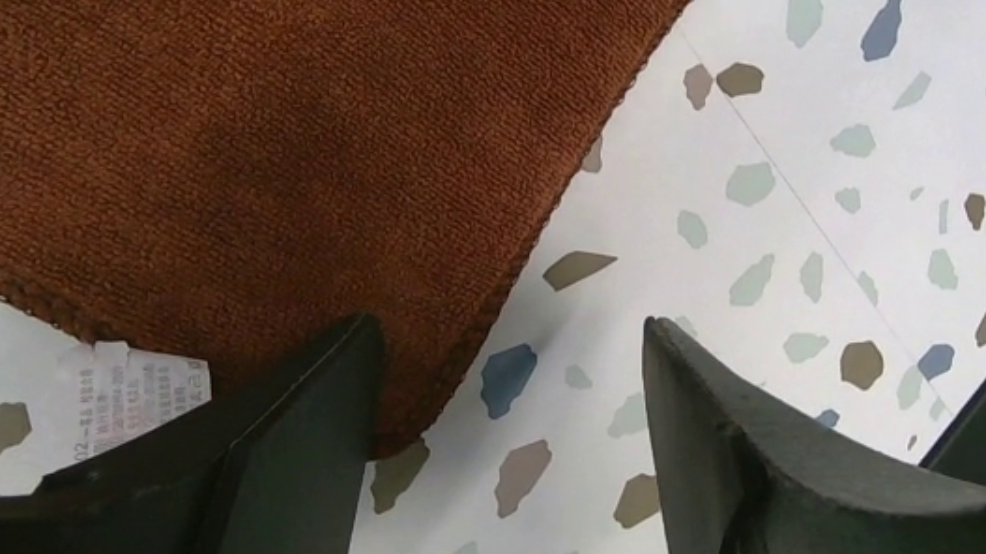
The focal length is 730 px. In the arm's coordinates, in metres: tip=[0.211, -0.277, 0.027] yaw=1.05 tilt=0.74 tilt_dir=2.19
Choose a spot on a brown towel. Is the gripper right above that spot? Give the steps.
Brown towel: at (302, 21)
Spot straight below the gripper: (488, 310)
Gap right in the image ≈ -0.036 m
Gap up in the image ≈ 0.061 m
Image right, in the arm's axes = (cos(yaw), sin(yaw)) = (cos(1.05), sin(1.05)) = (0.498, 0.867)
Image up, in the arm's axes = (-sin(yaw), cos(yaw)) = (-0.867, 0.498)
Move = gap right × image right + gap up × image up = -0.036 × (0.498, 0.867) + 0.061 × (-0.867, 0.498) = (-0.071, -0.001) m
Target = tip + move = (0.211, -0.277) + (-0.071, -0.001) = (0.140, -0.278) m
Distance to move = √((-0.071)² + (-0.001)²) = 0.071 m
Lined up (within 0.02 m)? 0.071 ≥ 0.02, so no
